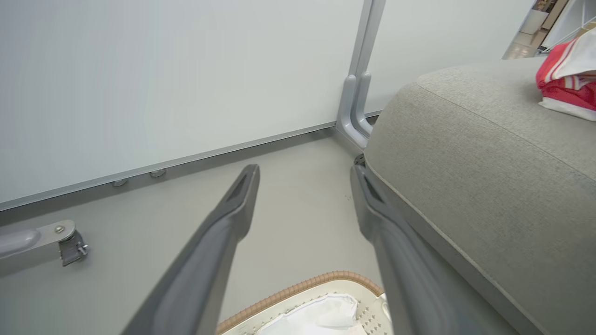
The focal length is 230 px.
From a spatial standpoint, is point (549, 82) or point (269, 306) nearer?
point (269, 306)

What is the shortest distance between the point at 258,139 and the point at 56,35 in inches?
17.40

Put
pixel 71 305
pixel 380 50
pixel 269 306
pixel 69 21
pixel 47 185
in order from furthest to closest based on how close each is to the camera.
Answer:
pixel 380 50, pixel 47 185, pixel 71 305, pixel 69 21, pixel 269 306

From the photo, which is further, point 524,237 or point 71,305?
point 71,305

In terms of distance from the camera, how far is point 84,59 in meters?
0.363

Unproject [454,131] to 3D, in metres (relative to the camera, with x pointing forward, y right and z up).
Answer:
(0.379, 0.263, 0.048)

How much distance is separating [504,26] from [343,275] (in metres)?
1.289

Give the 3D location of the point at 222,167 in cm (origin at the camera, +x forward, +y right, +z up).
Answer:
(67.2, -22.4, -2.4)

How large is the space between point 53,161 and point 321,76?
0.635m

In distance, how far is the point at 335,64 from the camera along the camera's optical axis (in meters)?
0.636

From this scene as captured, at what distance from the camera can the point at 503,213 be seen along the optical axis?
1.091 feet

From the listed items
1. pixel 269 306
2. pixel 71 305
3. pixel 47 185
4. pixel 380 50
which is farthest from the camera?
pixel 380 50

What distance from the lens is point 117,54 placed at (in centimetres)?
38.2

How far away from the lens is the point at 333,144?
0.811 meters

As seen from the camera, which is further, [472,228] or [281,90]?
[281,90]

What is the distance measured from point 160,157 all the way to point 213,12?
345 mm

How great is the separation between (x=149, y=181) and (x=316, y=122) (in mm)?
515

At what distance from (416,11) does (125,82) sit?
2.561ft

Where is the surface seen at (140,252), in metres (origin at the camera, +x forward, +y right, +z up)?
(0.462, -0.330, -0.194)

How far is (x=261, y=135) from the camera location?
656 mm

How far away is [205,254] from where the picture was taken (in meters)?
0.067

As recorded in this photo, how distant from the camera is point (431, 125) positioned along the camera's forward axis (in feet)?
1.338

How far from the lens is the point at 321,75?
2.086 ft
